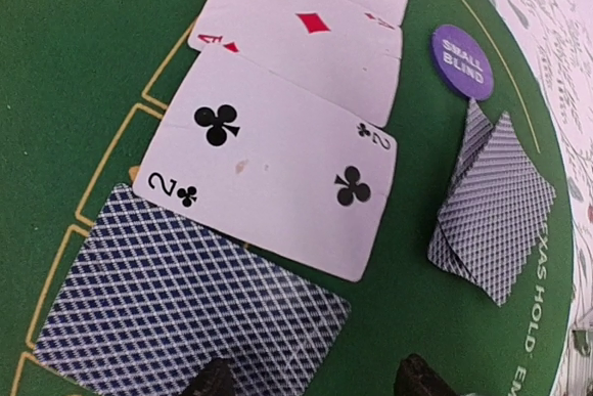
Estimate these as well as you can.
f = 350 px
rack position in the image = not found
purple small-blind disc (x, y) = (461, 59)
